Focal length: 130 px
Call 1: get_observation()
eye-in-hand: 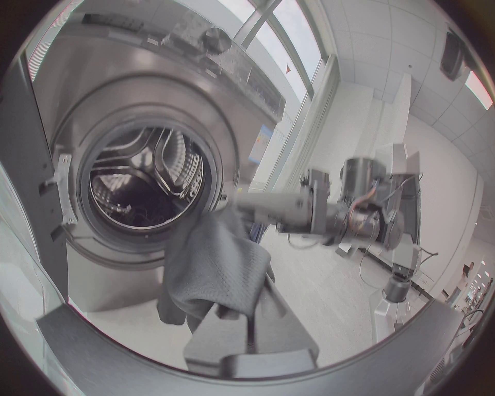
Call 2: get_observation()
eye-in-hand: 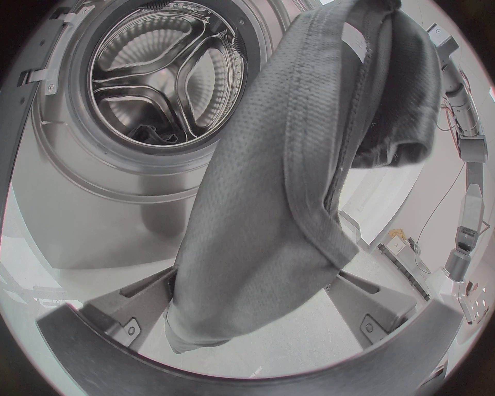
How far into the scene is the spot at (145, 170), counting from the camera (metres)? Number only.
0.184
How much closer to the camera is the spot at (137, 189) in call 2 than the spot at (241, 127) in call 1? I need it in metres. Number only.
0.123
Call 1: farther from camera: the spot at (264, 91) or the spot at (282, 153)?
spot at (282, 153)
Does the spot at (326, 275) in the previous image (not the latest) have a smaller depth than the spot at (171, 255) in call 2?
No.
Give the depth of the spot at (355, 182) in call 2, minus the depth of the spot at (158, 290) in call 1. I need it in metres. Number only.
1.471
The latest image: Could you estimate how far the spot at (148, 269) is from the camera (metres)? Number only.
0.294
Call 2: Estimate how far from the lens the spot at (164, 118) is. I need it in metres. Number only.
0.357
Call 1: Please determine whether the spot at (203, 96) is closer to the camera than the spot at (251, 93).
Yes.
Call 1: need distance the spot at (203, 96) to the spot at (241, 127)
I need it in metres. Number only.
0.125
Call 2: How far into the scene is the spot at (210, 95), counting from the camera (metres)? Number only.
0.425
